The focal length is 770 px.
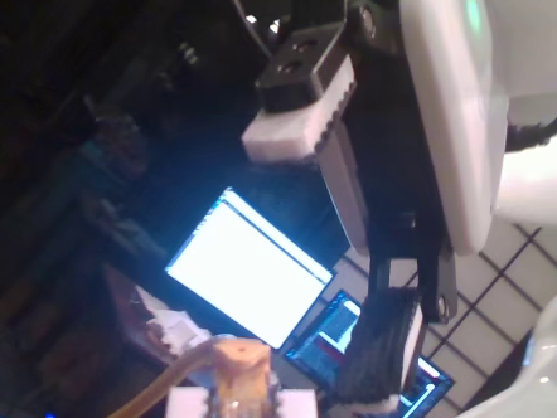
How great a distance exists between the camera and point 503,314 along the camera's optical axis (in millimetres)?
3600

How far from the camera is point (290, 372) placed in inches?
102.23

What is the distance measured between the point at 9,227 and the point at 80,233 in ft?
0.867

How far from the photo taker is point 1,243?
293.5cm

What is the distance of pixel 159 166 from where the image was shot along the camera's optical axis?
124.80 inches

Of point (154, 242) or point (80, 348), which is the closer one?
point (80, 348)

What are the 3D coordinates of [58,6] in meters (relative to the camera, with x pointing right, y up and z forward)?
(-0.832, 0.763, 2.927)

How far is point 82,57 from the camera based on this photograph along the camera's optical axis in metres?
2.993

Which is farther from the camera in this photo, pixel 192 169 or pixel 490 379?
pixel 490 379

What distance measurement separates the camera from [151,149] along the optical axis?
3148 mm

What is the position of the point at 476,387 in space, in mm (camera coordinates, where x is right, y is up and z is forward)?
(934, -840, 3640)

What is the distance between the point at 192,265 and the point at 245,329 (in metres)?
0.269

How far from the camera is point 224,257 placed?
7.490 feet

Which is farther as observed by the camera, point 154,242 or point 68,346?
point 154,242

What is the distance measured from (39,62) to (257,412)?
3009 mm

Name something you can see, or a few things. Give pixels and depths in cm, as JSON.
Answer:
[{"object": "orange plug", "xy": [238, 408], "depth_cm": 13.0}]

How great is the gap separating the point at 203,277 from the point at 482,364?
1864 millimetres

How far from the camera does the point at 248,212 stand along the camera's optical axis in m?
2.285
